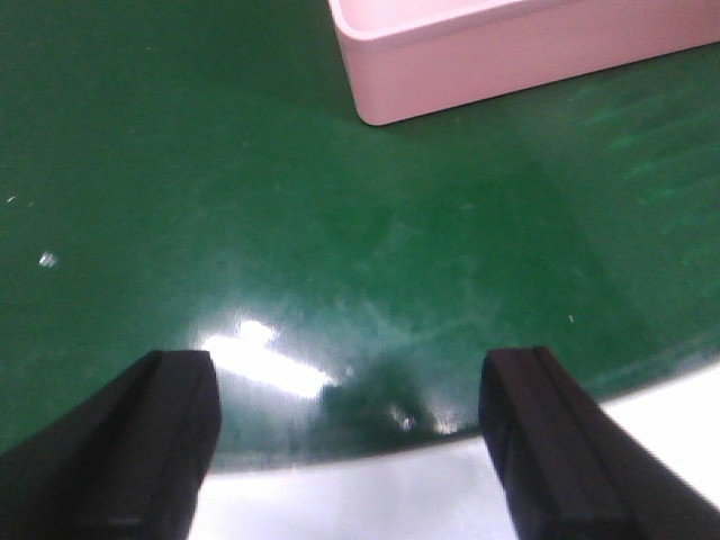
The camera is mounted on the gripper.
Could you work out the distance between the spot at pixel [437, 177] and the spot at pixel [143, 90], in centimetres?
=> 20.1 cm
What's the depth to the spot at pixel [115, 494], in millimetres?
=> 74 mm
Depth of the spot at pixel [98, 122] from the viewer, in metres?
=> 0.364 m
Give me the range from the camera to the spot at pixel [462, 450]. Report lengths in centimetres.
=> 26.7 cm
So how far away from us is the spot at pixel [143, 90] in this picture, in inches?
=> 14.5 in
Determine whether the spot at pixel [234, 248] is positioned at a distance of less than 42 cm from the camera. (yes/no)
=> yes
